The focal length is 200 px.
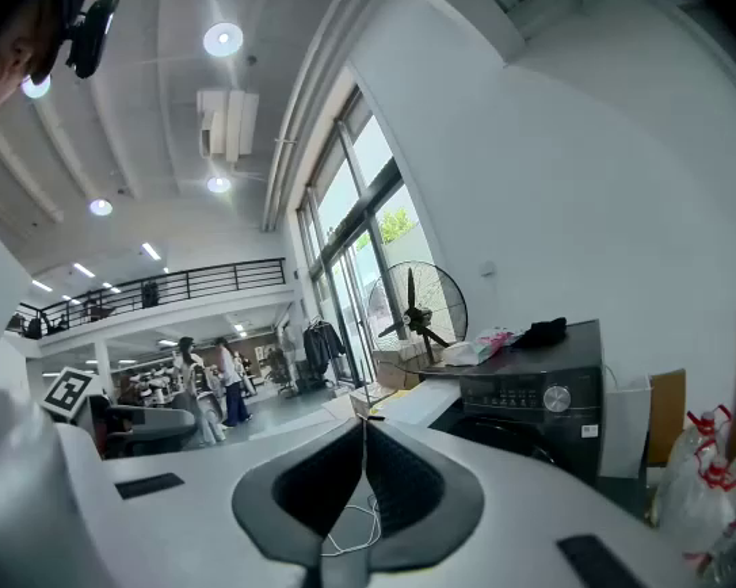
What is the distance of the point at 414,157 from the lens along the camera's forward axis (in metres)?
1.598

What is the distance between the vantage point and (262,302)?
505.6 centimetres

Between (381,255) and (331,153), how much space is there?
2.642 m

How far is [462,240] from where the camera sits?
136.2 cm

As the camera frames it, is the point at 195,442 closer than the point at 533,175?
No

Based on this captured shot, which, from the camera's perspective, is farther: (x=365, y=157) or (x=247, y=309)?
(x=247, y=309)

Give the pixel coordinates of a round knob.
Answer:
(556, 397)

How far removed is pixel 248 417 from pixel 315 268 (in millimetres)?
3424

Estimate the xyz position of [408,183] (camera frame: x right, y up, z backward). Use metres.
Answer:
(0.355, 0.980, -1.703)

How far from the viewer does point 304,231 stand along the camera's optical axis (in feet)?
16.857

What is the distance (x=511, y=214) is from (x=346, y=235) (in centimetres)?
257.6

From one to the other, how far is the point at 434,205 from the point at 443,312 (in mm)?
844

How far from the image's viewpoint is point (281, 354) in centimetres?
519.9

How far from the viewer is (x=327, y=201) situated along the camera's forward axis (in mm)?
3959

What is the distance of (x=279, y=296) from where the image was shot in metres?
5.359

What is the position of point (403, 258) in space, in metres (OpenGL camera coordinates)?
(0.411, 0.424, -2.379)

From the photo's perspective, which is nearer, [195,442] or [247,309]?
[195,442]

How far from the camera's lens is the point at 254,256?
210.38 inches
